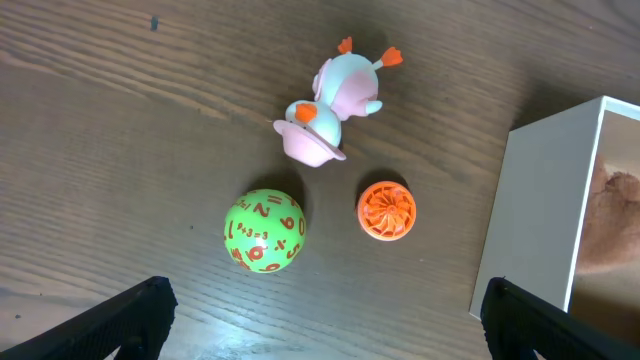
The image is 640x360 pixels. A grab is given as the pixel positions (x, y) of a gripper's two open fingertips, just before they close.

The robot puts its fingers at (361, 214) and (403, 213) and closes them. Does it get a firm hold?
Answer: No

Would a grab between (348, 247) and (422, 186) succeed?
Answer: Yes

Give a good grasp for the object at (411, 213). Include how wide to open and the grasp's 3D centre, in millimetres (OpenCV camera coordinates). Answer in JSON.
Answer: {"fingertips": [[379, 171], [383, 251]], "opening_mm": 73, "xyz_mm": [54, 28, 299]}

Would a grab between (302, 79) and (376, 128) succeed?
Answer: Yes

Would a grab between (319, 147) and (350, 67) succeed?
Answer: No

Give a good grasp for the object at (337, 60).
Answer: [[300, 77], [374, 134]]

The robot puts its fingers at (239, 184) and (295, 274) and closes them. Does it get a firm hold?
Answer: Yes

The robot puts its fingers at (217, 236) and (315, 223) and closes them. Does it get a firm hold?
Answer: Yes

